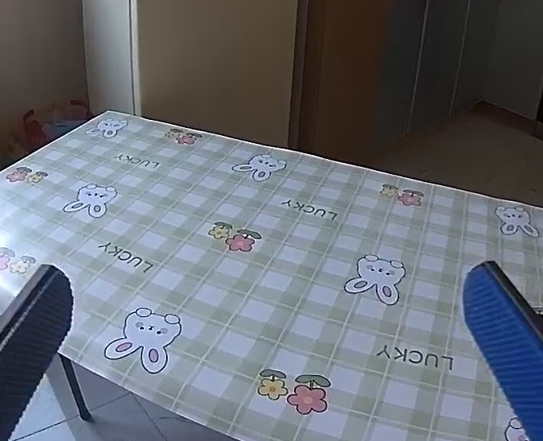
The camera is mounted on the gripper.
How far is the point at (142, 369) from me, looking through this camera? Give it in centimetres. 52.5 centimetres
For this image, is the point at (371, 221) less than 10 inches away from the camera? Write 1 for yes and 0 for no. 0
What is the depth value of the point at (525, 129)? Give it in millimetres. 2274 millimetres
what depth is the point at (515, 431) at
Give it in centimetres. 45.9 centimetres
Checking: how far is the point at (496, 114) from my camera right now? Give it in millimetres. 2378 millimetres
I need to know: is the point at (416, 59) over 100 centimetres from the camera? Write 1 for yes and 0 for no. 1
